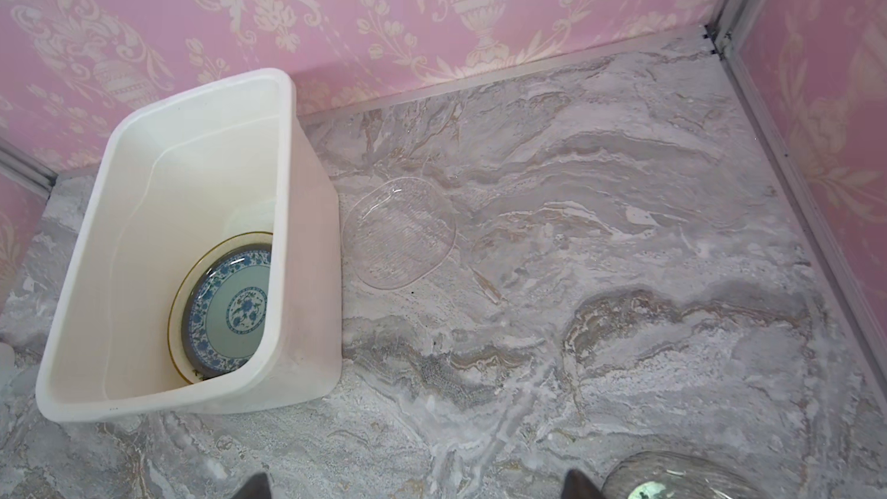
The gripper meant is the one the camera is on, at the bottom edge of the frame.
**Question:** Is the plate at pixel 216,321 inside 20 centimetres of the manipulator's finger tips? (yes/no)
**Answer:** no

